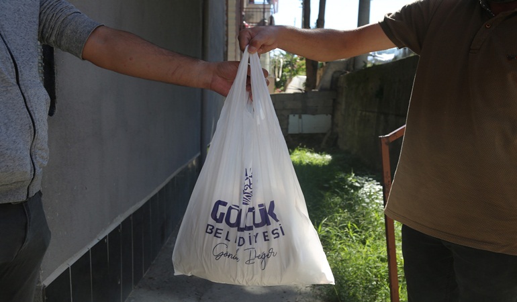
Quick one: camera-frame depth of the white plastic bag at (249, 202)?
The white plastic bag at (249, 202) sits about 153.9 centimetres away.
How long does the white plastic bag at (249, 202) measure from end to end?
Estimated 52.0 centimetres.
